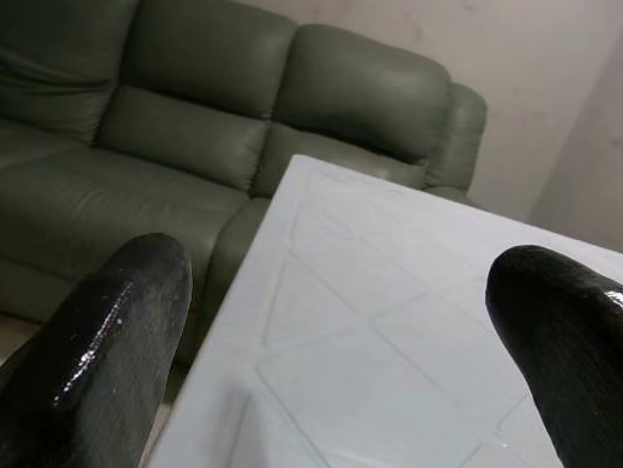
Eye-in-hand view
The estimated depth of pixel (569,395) from the camera is 0.08m.
The nearer to the camera, of pixel (520,285) and pixel (355,466), is pixel (520,285).
Pixel (282,403) sits 0.26m from the camera.
Between pixel (355,466) and pixel (348,340), the distance is 0.11m.
From pixel (610,399) to pixel (520,285) it is 0.03m.
The direct distance between pixel (569,395) and pixel (338,403) works out to 0.21m.
